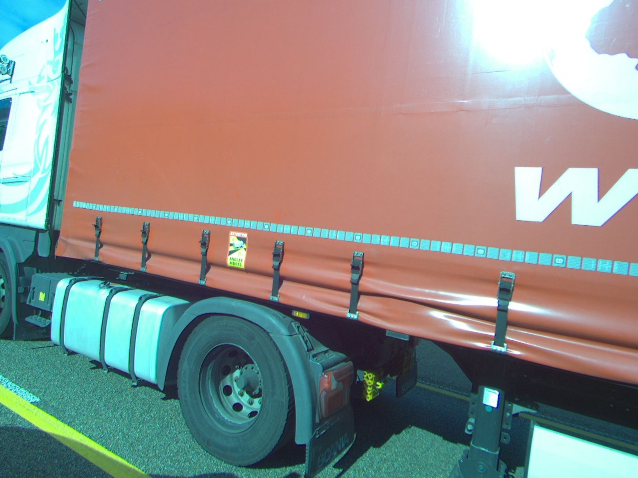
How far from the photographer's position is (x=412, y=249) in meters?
2.10

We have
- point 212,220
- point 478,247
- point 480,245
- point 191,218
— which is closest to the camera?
point 478,247

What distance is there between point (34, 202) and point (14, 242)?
0.55m

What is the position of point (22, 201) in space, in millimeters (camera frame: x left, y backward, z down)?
(3260, -4205, -395)

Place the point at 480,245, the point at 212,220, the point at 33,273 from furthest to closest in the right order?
the point at 33,273
the point at 212,220
the point at 480,245

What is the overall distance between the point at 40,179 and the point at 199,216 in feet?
8.13

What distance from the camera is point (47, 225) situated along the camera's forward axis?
3.89 metres

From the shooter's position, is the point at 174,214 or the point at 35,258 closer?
the point at 174,214

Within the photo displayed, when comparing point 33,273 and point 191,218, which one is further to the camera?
point 33,273

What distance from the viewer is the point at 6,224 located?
14.4 ft

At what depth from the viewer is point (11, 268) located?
4272 mm

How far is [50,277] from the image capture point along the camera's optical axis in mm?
4261

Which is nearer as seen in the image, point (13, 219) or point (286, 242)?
point (286, 242)

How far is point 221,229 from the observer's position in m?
2.99

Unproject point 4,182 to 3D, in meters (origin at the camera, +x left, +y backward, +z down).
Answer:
(3.61, -4.39, -0.63)

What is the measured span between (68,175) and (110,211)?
1388 mm

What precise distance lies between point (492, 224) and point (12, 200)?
488cm

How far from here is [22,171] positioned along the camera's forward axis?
424cm

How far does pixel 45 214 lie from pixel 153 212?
171 cm

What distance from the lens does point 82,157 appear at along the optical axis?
4.14 meters

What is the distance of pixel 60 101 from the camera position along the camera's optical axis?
4.04m

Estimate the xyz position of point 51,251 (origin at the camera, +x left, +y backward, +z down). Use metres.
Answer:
(2.76, -3.95, 0.12)

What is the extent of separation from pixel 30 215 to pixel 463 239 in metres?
4.31
